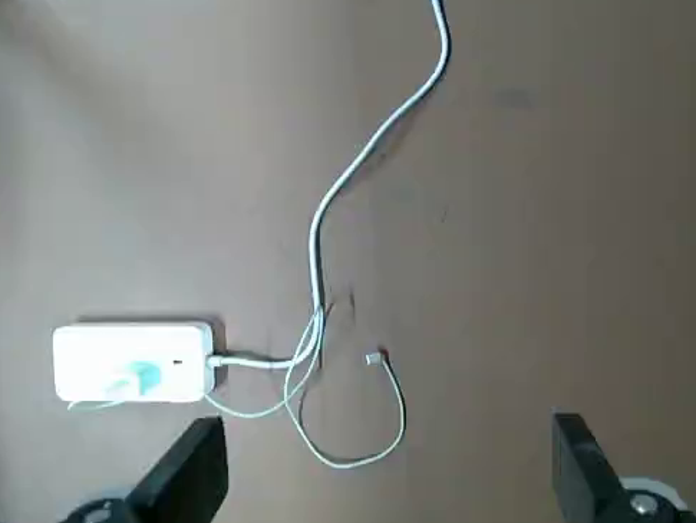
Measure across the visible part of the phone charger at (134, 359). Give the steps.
Real size ≈ 9.1 cm
Opposite edges: (134, 324), (134, 401)
Apparent size = 401 - 324 = 77 px
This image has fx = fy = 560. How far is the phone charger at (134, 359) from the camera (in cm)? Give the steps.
Distance from the camera = focal length × real size / apparent size = 560 × 9.1 / 77 = 66.2 cm
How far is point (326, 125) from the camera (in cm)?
64.0
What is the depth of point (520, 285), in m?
0.633
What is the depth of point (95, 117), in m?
0.658
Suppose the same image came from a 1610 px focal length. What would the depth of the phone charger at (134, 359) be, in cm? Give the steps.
Distance from the camera = focal length × real size / apparent size = 1610 × 9.1 / 77 = 190.3 cm
